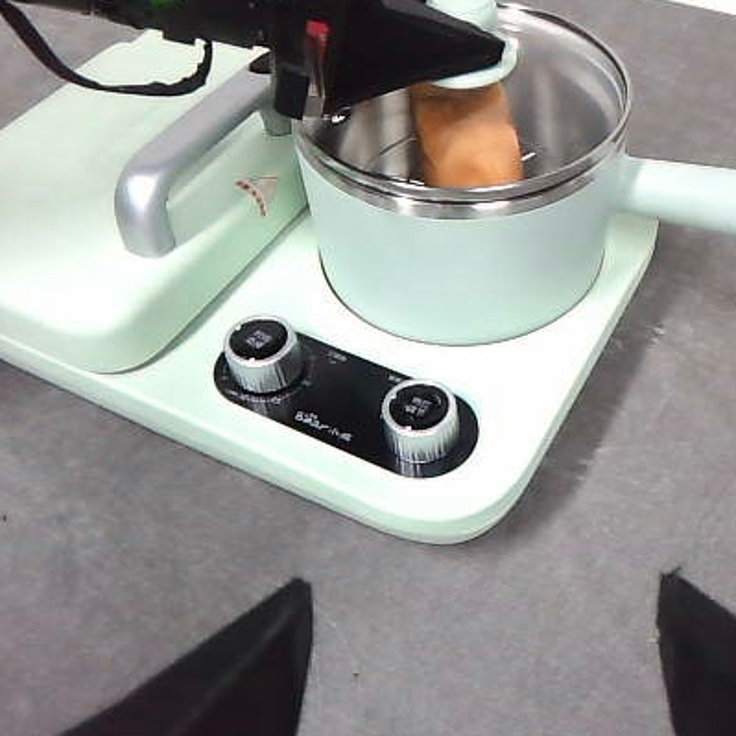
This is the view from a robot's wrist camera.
EE vertical move in image to aim at the orange-brown potato at 469,135: Up.
the lid at 565,74 from gripper fingertips: 35 cm.
fingertips to the steamer at 469,262: 26 cm.
